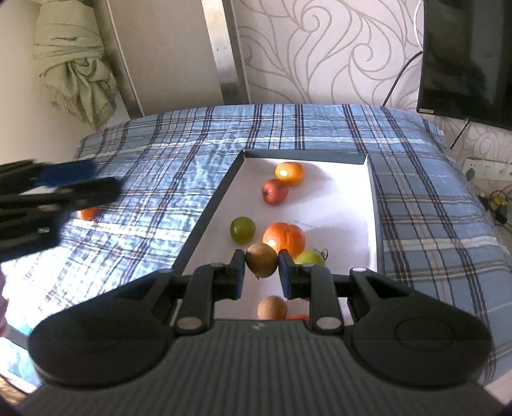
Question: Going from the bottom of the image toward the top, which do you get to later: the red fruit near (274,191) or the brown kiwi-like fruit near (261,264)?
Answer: The red fruit.

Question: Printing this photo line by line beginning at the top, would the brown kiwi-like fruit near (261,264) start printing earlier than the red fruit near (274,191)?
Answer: No.

